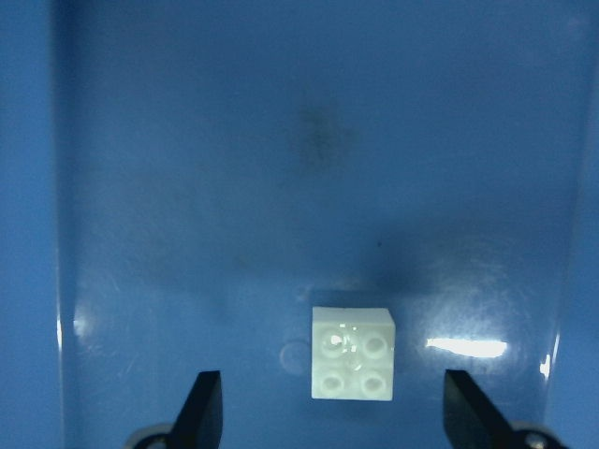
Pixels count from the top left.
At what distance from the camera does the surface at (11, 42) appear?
16.2 cm

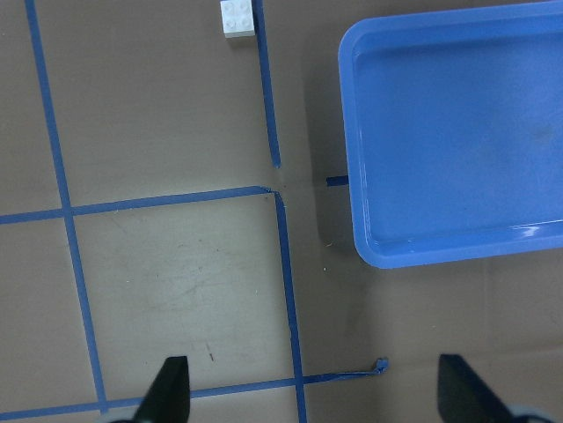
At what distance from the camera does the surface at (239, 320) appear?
47.4 cm

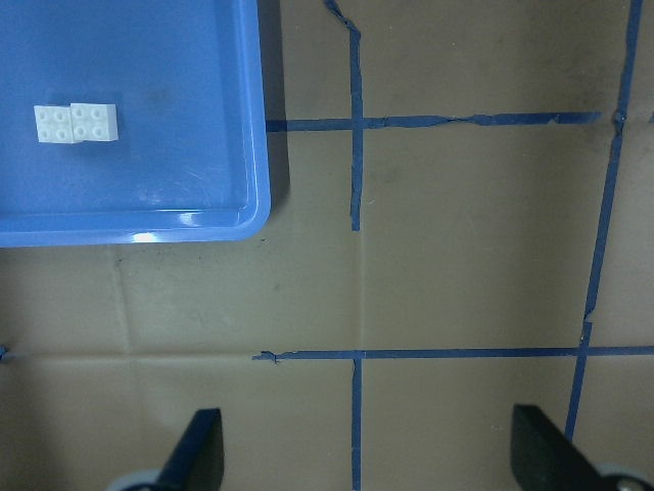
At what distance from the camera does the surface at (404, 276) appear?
47.8 cm

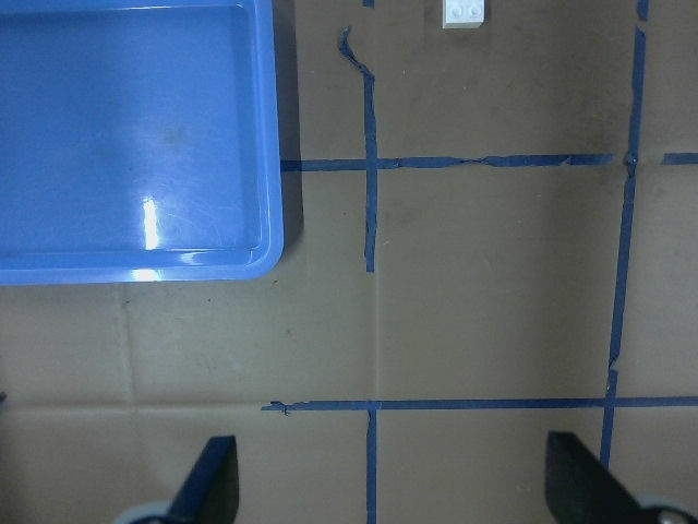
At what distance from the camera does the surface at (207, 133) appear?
46.1 cm

